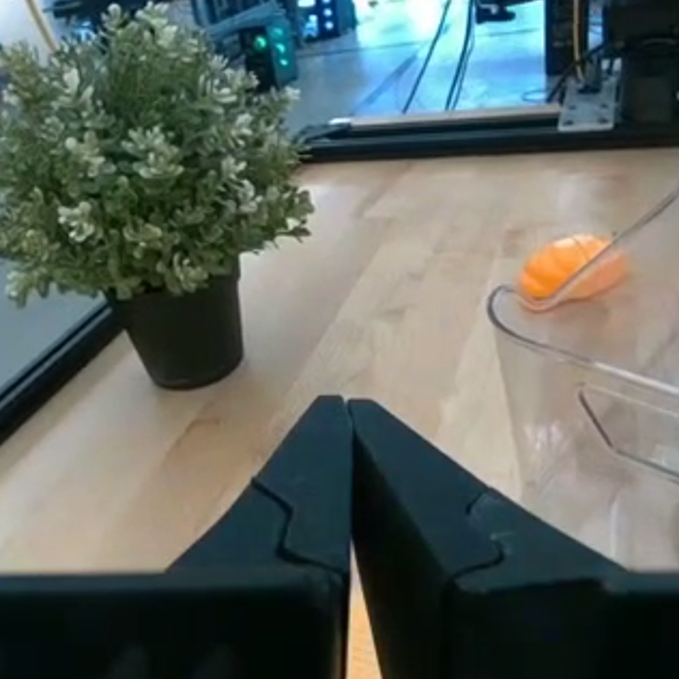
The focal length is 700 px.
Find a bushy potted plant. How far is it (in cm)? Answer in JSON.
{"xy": [134, 160], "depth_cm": 34.3}
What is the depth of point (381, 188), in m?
0.702
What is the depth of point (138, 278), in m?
0.357
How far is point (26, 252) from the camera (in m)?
0.347
